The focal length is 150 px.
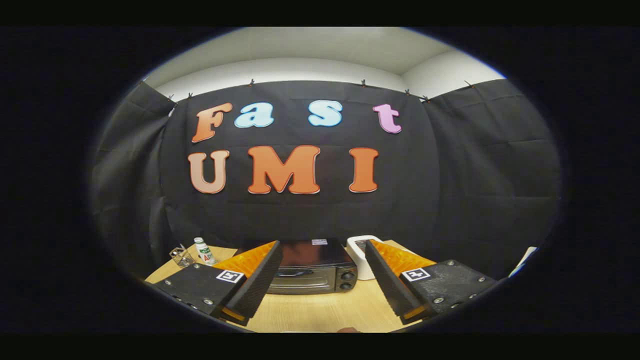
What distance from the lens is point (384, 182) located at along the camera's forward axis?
2.502 feet

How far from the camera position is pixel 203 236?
2.579 ft

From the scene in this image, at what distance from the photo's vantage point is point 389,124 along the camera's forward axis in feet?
2.436

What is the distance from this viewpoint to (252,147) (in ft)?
2.541

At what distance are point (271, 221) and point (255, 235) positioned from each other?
0.153 metres

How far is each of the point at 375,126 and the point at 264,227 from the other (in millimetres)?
915

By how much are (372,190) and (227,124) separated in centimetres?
99.5

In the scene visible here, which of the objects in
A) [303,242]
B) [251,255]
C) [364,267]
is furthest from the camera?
[303,242]

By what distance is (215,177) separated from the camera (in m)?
0.776

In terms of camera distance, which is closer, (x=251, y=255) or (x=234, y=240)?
(x=251, y=255)

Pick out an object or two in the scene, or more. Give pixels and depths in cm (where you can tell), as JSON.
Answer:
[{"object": "tabletop", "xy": [320, 310]}, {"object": "toaster oven", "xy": [313, 267], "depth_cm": 36.2}]

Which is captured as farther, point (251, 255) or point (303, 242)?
point (303, 242)

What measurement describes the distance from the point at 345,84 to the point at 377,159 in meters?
0.571

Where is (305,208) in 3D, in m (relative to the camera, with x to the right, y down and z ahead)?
(-0.007, 0.149, 0.798)

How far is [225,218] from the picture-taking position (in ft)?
2.599

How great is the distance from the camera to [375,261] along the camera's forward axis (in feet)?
0.336

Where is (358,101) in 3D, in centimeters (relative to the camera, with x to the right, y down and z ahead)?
(34.2, -52.4, 76.6)

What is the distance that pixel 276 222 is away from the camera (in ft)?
2.615
